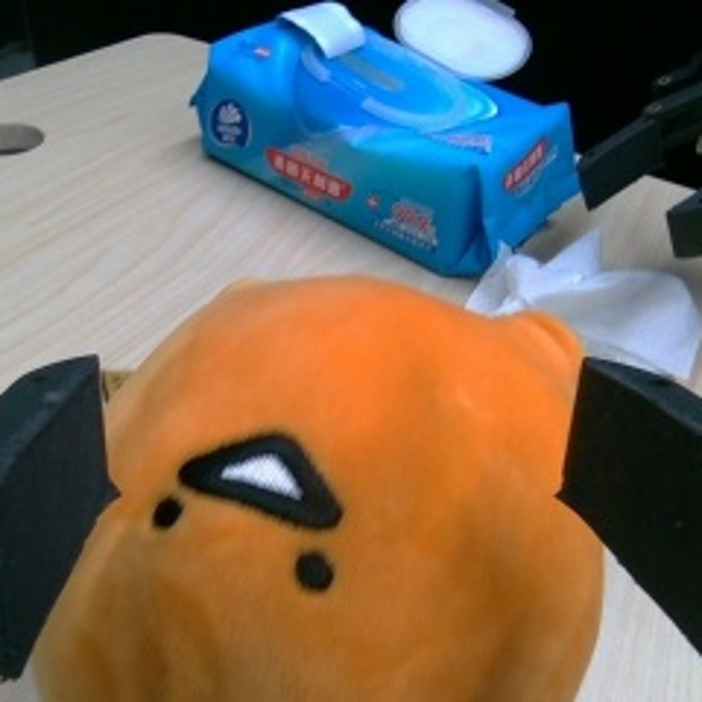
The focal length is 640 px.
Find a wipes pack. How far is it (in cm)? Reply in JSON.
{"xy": [378, 138], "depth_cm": 31.8}
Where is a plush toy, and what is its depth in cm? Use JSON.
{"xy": [349, 381], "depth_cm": 11.8}
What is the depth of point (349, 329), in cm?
12.9
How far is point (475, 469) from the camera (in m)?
0.12
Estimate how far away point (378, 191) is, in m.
0.33
